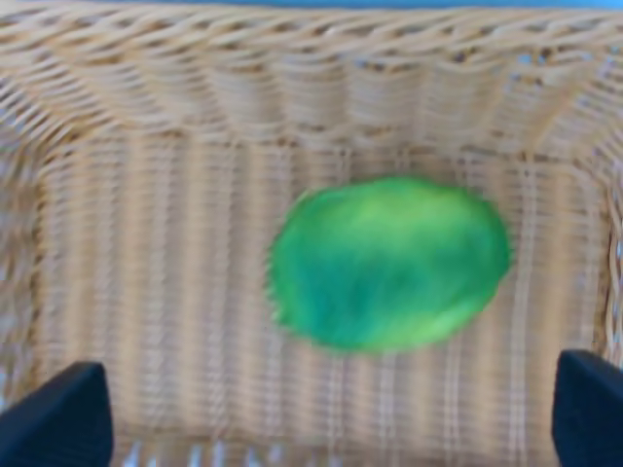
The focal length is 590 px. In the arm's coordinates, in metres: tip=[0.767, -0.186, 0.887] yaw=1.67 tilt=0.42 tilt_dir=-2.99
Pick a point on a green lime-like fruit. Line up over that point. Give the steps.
Green lime-like fruit: pixel (389, 264)
Spot straight below the gripper: (318, 325)
Error right in the picture: about 0.023 m
Error up in the picture: about 0.022 m
Picture right, in the arm's axes = (cos(yaw), sin(yaw)) = (cos(1.67), sin(1.67)) = (-0.099, 0.995)
Picture up, in the arm's axes = (-sin(yaw), cos(yaw)) = (-0.995, -0.099)
Move = error right * picture right + error up * picture up = 0.023 * (-0.099, 0.995) + 0.022 * (-0.995, -0.099) = (-0.024, 0.021) m
Goal = tip + move = (0.767, -0.186) + (-0.024, 0.021) = (0.743, -0.165) m
Distance to move = sqrt((-0.024)^2 + 0.021^2) = 0.032 m
Already lined up (within 0.02 m)? 0.032 >= 0.02, so no
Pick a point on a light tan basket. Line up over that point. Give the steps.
Light tan basket: pixel (147, 293)
Spot straight below the gripper: (318, 325)
Error right in the picture: about -0.073 m
Error up in the picture: about 0.008 m
Picture right, in the arm's axes = (cos(yaw), sin(yaw)) = (cos(1.67), sin(1.67)) = (-0.099, 0.995)
Picture up, in the arm's axes = (-sin(yaw), cos(yaw)) = (-0.995, -0.099)
Move = error right * picture right + error up * picture up = -0.073 * (-0.099, 0.995) + 0.008 * (-0.995, -0.099) = (-0.001, -0.073) m
Goal = tip + move = (0.767, -0.186) + (-0.001, -0.073) = (0.766, -0.259) m
Distance to move = sqrt((-0.001)^2 + (-0.073)^2) = 0.073 m
Already lined up (within 0.02 m)? 0.073 >= 0.02, so no
